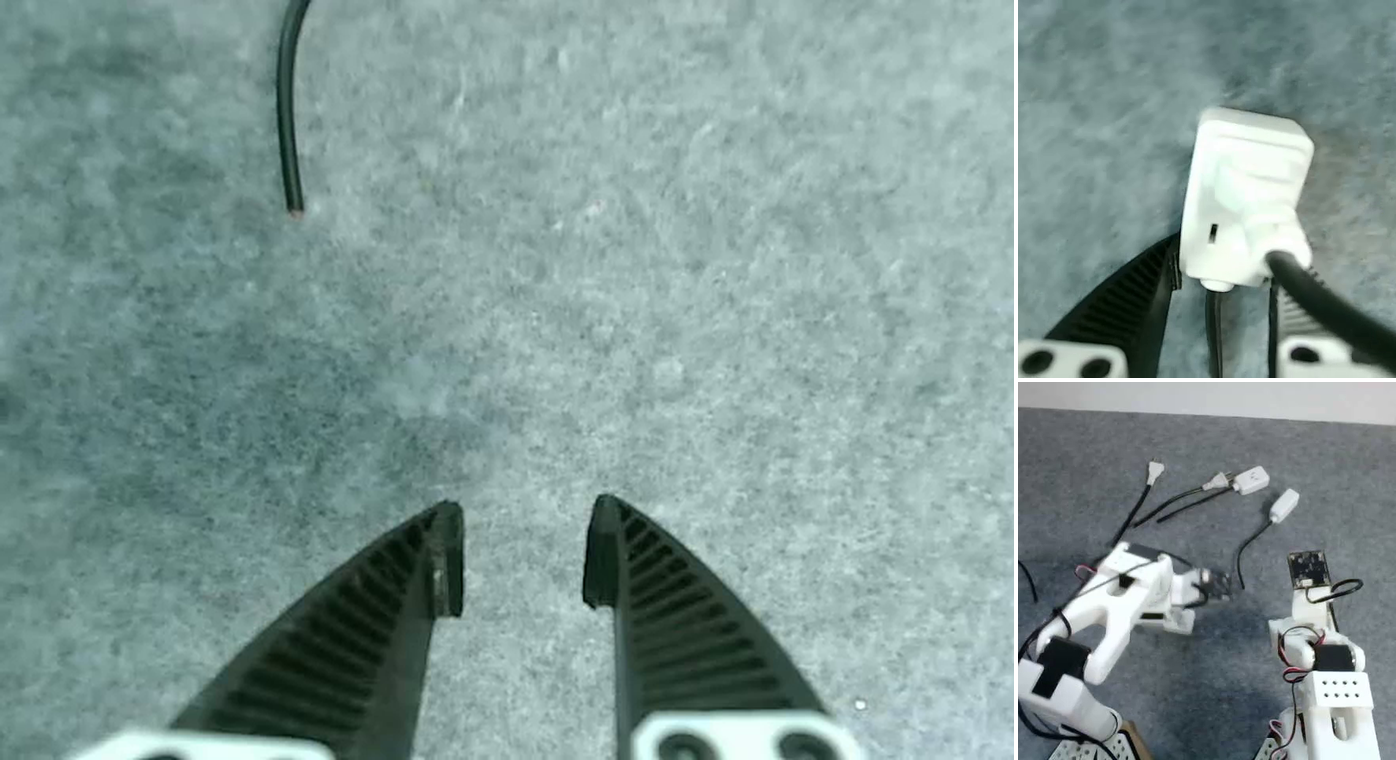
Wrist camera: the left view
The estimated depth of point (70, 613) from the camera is 14.9 cm.
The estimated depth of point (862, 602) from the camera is 16.1 cm.
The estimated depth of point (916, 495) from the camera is 16.2 cm.
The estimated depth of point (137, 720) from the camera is 14.8 cm.
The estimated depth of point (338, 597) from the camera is 9.9 cm.
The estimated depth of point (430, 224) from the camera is 16.0 cm.
